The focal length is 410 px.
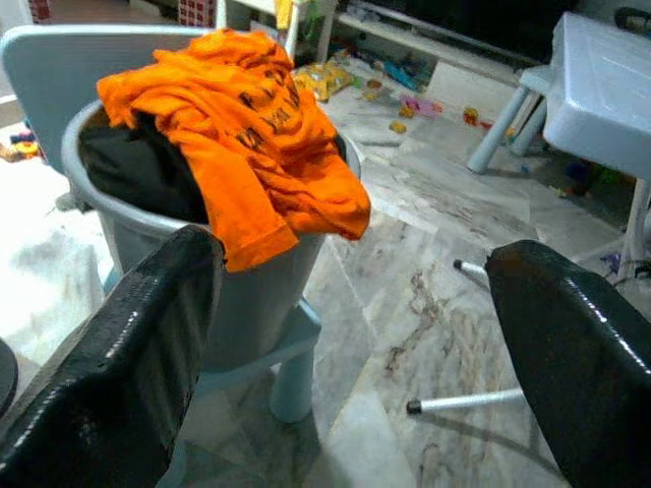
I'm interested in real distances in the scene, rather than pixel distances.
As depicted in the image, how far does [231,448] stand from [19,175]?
1.00m

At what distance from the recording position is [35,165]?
1.23 metres

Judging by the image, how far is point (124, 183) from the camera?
35.2 cm

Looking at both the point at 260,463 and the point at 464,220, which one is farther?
the point at 464,220

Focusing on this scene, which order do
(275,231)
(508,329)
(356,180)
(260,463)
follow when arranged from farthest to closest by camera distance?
(260,463) > (356,180) > (275,231) > (508,329)

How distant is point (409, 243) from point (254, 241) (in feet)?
3.48

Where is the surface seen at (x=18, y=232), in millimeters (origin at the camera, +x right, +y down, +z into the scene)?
(-776, -20, 1036)

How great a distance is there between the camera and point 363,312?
1.08 m

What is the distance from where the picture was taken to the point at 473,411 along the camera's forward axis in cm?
93.0

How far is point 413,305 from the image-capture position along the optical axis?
1133 millimetres

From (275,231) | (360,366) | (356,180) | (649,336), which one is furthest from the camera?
(360,366)

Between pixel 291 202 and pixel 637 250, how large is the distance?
32.20 inches

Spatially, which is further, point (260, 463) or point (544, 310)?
point (260, 463)

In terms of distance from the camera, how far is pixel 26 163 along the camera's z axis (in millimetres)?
1228

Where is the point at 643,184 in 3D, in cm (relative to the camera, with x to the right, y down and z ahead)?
(63.3, -11.2, 81.7)

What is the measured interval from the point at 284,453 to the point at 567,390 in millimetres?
828

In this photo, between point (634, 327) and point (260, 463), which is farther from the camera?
point (260, 463)

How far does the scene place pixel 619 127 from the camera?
0.37 meters

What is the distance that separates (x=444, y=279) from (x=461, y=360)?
0.28 meters

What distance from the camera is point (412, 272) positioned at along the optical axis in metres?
1.23

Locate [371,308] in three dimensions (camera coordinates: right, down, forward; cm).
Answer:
(12.2, 18.1, 109.5)

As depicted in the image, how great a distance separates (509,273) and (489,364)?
41.90 inches

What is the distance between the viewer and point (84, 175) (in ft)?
1.22
